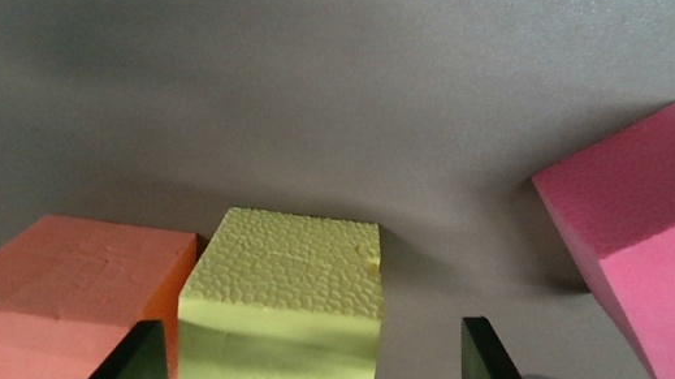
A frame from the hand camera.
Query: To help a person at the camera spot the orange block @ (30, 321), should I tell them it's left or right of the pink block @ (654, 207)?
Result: Left.
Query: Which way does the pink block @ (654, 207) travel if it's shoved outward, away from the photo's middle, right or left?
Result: Right.
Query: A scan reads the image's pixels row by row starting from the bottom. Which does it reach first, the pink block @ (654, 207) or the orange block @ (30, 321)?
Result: The orange block.
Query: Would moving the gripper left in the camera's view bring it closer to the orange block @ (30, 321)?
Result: Yes.
